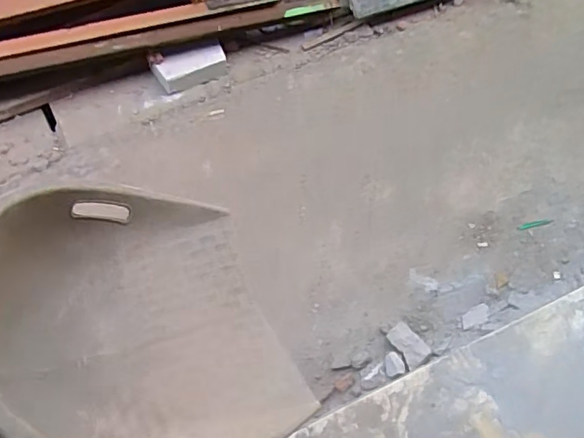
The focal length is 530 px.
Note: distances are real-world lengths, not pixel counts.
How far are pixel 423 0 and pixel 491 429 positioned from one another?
1.773m

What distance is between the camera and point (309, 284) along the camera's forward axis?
4.933 ft

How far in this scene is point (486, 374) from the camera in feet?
3.883

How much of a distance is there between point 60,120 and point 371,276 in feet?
3.937

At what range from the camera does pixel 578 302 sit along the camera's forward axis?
1.265m

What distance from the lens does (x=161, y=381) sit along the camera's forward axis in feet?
2.279

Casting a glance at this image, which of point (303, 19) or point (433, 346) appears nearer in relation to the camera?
point (433, 346)

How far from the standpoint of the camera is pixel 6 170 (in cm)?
178.6

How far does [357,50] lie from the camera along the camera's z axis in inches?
84.02

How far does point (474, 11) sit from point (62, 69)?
1.649m

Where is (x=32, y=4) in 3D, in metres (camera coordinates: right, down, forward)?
(-0.815, -0.673, 1.676)

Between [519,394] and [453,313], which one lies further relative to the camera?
[453,313]

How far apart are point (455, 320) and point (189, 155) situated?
3.086 feet

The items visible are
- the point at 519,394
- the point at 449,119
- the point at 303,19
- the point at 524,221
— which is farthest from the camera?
the point at 303,19

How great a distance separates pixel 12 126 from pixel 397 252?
1.391 metres

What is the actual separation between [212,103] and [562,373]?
137.6 centimetres

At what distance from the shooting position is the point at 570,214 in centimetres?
160.5

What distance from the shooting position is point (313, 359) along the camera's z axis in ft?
4.569

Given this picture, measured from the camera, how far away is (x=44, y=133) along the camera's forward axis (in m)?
1.828

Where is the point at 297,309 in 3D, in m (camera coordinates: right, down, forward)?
(0.015, 0.249, 1.473)

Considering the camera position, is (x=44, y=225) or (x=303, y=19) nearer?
(x=44, y=225)

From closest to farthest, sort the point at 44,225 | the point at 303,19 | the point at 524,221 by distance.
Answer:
the point at 44,225, the point at 524,221, the point at 303,19

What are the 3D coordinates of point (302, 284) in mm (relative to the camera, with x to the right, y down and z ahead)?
(29, 185, 1504)
